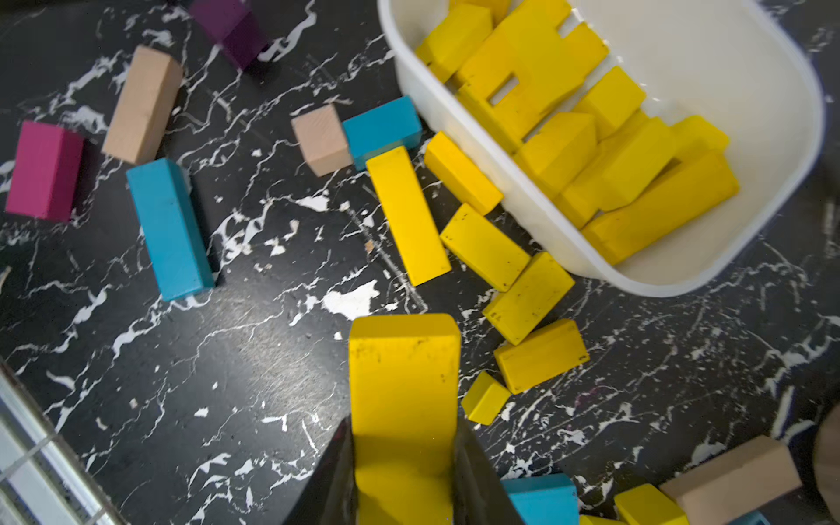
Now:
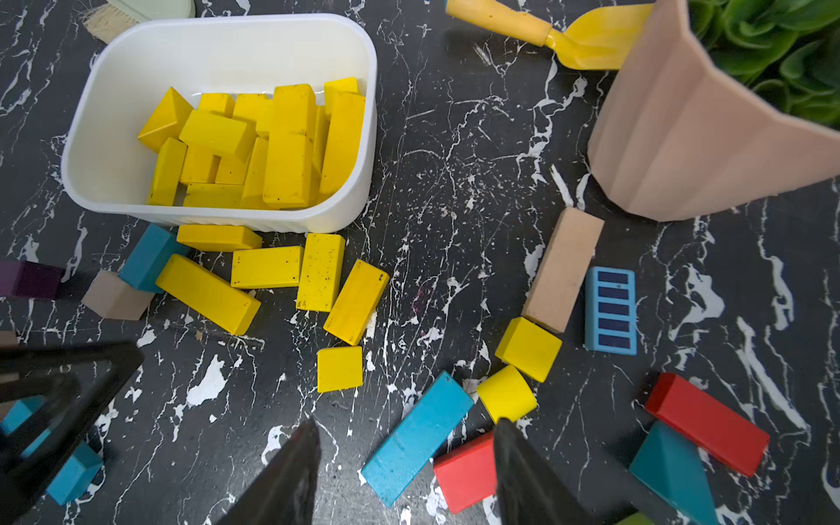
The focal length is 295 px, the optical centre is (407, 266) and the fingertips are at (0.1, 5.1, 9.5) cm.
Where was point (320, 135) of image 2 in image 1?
[657, 173]
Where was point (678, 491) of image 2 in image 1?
out of view
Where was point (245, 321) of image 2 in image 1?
[429, 280]
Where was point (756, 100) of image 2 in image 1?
out of view
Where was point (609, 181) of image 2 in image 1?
out of view
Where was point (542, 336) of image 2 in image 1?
out of view
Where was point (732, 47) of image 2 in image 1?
out of view
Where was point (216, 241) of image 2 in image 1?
[466, 185]
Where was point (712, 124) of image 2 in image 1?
out of view
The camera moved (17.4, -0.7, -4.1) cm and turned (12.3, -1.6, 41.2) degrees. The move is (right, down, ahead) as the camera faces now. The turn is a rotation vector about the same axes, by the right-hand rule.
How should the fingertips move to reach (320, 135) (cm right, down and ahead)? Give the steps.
In image 1: (657, 173)
Lens distortion: small
Corrected for the turn = (657, 173) rotated by (-12.3, 1.6, -41.2) degrees = (552, 102)
Parallax in x = 552 - 320 = 232 px
Pixels from centre = 552 - 407 = 145 px
Depth = (focal length * move right - pixels from centre * move ahead) / parallax = (295 * 17.4 - 145 * (-4.1)) / 232 = (5133 - (-594.5)) / 232 = 5727.5 / 232 = 24.7 cm
Right of the camera: about -7.3 cm
Down from the camera: about -10.2 cm
From the fingertips = (right, down, depth) - fingertips = (-7.3, -10.2, 24.7) - (0.1, 5.1, 9.5) = (-7.4, -15.3, 15.2) cm
Between the fingers? no
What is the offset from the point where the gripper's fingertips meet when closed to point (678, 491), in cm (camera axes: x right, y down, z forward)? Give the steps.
In image 1: out of view, so can't triangulate
Depth by eye: about 17.2 cm
Right of the camera: about 15.9 cm
Down from the camera: about 12.3 cm
From the fingertips = (right, down, depth) - fingertips = (15.9, 12.3, 17.2) - (0.1, 5.1, 9.5) = (15.8, 7.2, 7.7) cm
Between the fingers? no
